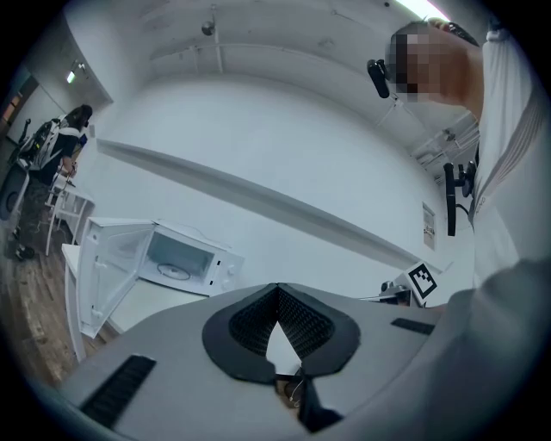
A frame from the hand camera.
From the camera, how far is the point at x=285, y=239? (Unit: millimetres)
approximately 972 mm
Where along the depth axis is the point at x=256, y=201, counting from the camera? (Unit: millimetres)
approximately 1006 mm
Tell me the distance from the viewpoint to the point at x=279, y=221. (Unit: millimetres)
approximately 994 mm
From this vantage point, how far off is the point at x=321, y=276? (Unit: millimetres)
approximately 946 mm
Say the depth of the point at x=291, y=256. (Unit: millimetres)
approximately 950 mm
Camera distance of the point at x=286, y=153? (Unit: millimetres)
approximately 956 mm
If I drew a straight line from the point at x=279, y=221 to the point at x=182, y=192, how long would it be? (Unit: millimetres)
approximately 844 mm
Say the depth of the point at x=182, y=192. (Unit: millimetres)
approximately 942 mm
